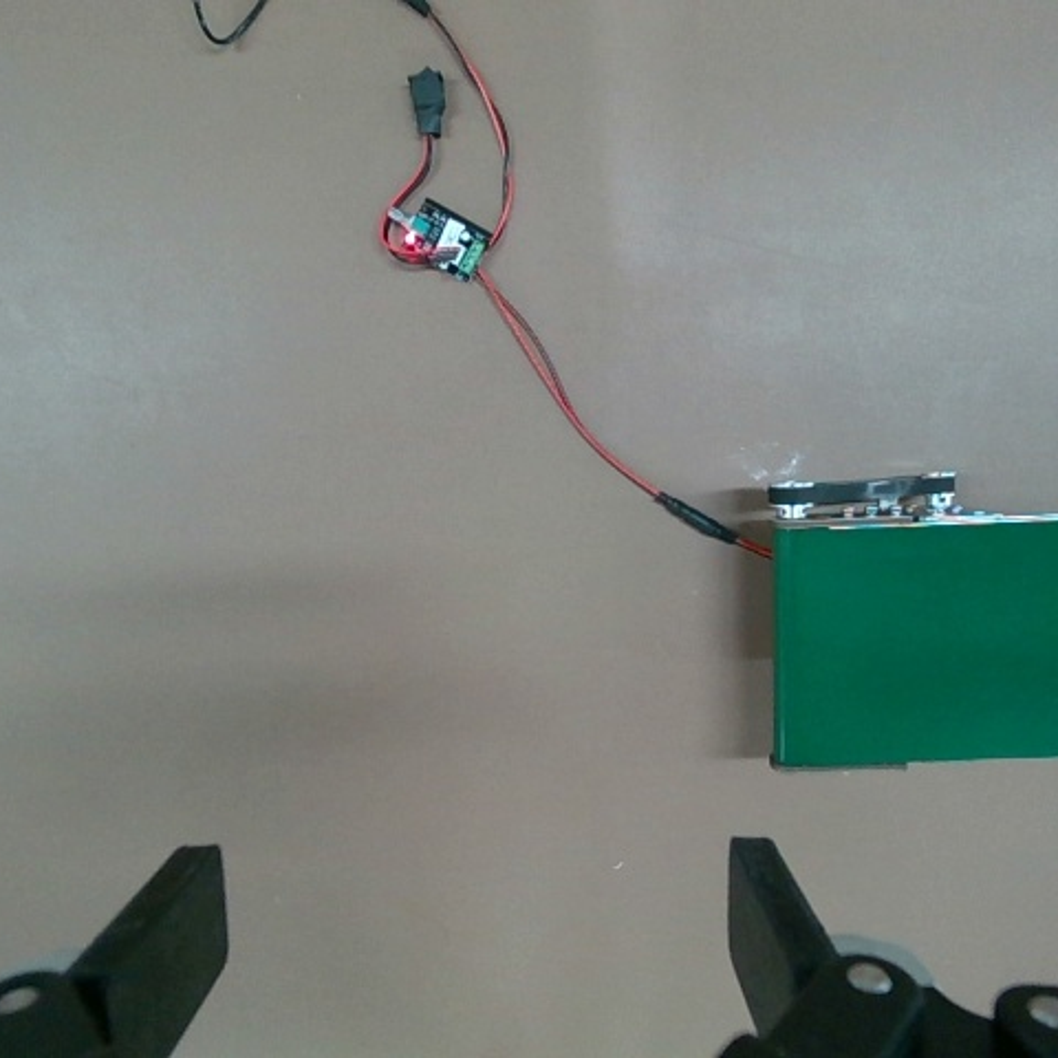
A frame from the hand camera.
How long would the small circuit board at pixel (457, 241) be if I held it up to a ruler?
0.05 m
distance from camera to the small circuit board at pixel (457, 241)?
0.54 m
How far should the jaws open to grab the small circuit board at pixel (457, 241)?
0.03 m
